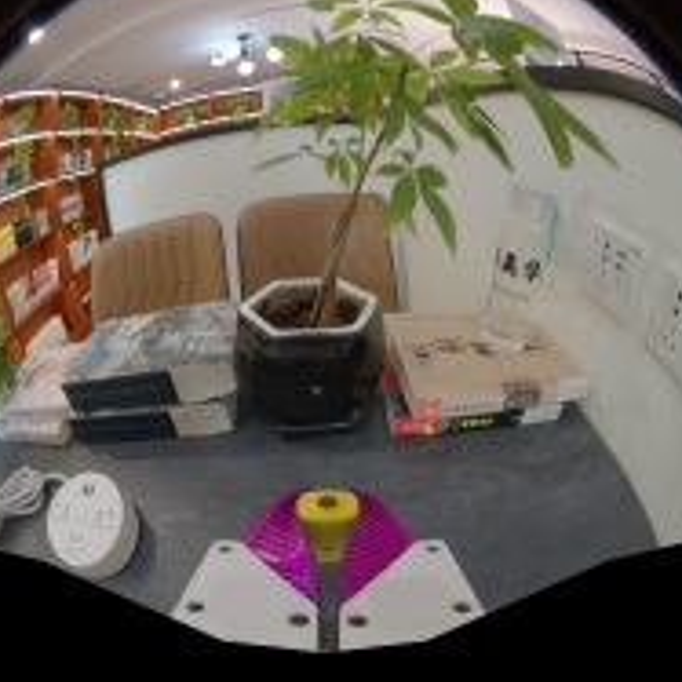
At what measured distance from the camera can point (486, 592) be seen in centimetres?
16.0

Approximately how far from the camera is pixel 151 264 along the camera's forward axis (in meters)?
0.696

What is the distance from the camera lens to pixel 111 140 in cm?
218.6

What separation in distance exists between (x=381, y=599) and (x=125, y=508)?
236 millimetres

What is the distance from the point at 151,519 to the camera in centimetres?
20.9

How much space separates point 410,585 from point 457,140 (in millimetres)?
699

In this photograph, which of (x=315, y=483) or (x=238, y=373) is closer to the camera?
(x=315, y=483)

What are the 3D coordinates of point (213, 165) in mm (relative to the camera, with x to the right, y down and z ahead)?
(-497, -714, 1064)

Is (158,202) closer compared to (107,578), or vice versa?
(107,578)

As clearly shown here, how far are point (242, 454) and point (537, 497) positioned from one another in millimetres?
286

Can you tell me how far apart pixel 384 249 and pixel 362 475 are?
0.713 metres

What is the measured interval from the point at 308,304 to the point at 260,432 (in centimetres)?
14.1

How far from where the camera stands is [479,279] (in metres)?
0.573

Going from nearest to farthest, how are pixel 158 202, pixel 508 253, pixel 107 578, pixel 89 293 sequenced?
1. pixel 107 578
2. pixel 508 253
3. pixel 158 202
4. pixel 89 293

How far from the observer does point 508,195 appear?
0.422m

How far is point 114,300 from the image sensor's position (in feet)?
2.282

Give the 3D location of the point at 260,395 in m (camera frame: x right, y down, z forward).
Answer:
(-0.073, 0.049, 0.282)

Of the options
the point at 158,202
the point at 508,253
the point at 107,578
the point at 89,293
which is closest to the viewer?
the point at 107,578

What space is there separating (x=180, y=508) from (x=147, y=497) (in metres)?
0.039

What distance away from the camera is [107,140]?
2.120m

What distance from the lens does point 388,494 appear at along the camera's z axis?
245mm

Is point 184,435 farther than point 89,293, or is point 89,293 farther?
point 89,293

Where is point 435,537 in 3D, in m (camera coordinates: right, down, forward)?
(0.077, 0.152, 0.208)
